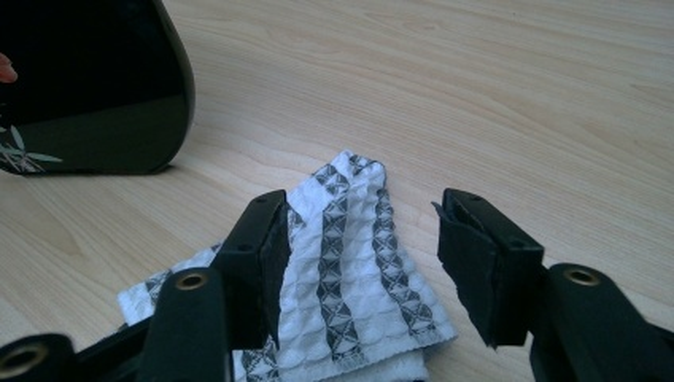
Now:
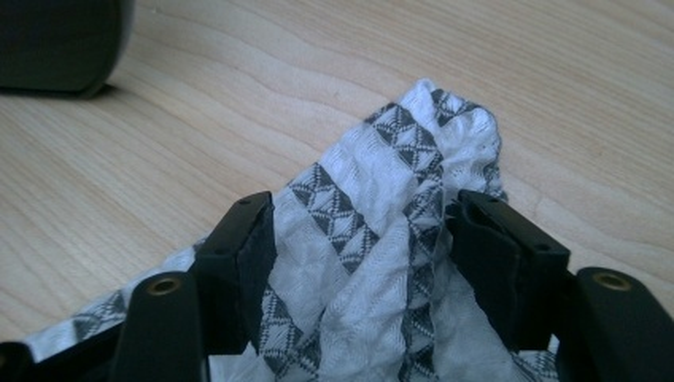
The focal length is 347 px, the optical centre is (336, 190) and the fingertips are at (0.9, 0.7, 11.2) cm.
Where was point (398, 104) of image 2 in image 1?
[329, 164]
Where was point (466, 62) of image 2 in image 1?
[378, 140]
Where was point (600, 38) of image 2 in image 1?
[459, 122]
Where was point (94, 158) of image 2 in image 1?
[155, 207]
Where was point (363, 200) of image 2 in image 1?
[307, 216]
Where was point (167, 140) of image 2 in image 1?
[198, 195]
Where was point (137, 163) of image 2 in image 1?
[180, 208]
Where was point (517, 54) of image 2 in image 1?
[409, 134]
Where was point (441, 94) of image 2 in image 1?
[356, 157]
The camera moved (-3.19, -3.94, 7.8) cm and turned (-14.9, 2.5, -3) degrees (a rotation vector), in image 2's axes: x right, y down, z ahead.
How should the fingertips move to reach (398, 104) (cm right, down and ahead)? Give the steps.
In image 1: (329, 164)
Lens distortion: small
With the camera's turn undone = (329, 164) rotated by (14.9, -2.5, 3) degrees = (317, 68)
Shift in x = 317 - 398 = -81 px
Pixels from centre = 317 - 336 = -19 px
Depth = (focal length × move right - pixels from centre × move ahead) / shift = (347 × (-3.19) - (-19) × 7.8) / (-81) = (-1106.93 - (-148.2)) / (-81) = -958.73 / (-81) = 11.8 cm
Right of the camera = (x - centre x) × depth / focal length = (398 - 336) × 11.8 / 347 = 2.1 cm
Down from the camera = (y - centre y) × depth / focal length = (104 - 190) × 11.8 / 347 = -2.9 cm
Offset = (right, down, depth) - fingertips = (2.1, -2.9, 11.8) - (0.9, 0.7, 11.2) = (1.2, -3.6, 0.6) cm
Between the fingers? no
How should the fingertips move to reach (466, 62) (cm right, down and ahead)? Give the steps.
In image 1: (378, 140)
Lens distortion: small
With the camera's turn undone = (378, 140) rotated by (14.9, -2.5, 3) degrees = (370, 45)
Shift in x = 370 - 466 = -96 px
Pixels from centre = 370 - 336 = 34 px
Depth = (focal length × move right - pixels from centre × move ahead) / shift = (347 × (-3.19) - 34 × 7.8) / (-96) = (-1106.93 - 265.2) / (-96) = -1372.13 / (-96) = 14.3 cm
Right of the camera = (x - centre x) × depth / focal length = (466 - 336) × 14.3 / 347 = 5.4 cm
Down from the camera = (y - centre y) × depth / focal length = (62 - 190) × 14.3 / 347 = -5.3 cm
Offset = (right, down, depth) - fingertips = (5.4, -5.3, 14.3) - (0.9, 0.7, 11.2) = (4.5, -6.0, 3.1) cm
Between the fingers? no
